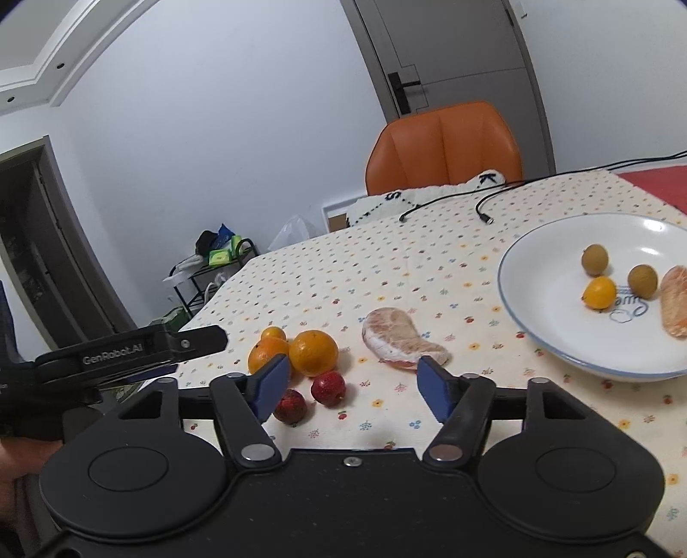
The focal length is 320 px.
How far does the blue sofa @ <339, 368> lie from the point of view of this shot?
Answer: I can't tell, because I don't see any blue sofa.
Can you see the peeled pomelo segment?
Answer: Yes.
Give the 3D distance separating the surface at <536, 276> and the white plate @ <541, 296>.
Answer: Around 20 mm.
